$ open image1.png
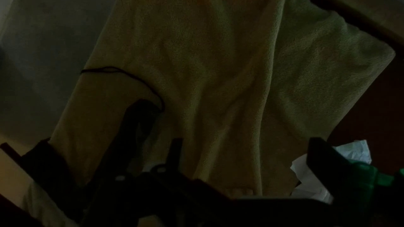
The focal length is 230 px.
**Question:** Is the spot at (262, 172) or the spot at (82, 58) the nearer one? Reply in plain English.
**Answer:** Closer: the spot at (262, 172)

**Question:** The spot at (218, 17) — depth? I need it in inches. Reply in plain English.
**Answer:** 20.0 inches from the camera.

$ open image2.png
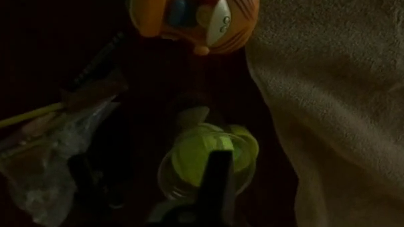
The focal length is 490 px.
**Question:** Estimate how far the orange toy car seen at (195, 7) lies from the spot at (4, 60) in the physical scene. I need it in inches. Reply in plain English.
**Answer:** Looks like 7.6 inches.

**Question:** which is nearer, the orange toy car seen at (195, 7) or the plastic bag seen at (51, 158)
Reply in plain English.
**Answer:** The closer one is the orange toy car.

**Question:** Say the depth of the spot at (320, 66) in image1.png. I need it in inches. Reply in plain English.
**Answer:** It's 19.5 inches away.

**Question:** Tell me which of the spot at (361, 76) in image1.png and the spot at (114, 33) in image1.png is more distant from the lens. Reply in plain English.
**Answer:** I'd go with the spot at (114, 33) in image1.png.

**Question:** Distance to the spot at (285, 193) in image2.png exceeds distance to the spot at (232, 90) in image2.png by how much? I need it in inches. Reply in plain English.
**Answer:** Approximately 4.6 inches.

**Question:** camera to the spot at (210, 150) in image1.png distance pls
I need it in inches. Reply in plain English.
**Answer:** Approximately 21.4 inches.

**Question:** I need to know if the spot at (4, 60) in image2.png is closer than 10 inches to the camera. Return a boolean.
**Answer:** False

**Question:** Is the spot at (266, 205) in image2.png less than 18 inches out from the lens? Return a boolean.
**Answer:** False

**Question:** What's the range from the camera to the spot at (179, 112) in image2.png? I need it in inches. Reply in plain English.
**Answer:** Approximately 20.3 inches.

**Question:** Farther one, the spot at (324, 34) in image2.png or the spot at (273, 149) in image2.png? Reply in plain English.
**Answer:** Looks like the spot at (273, 149) in image2.png.

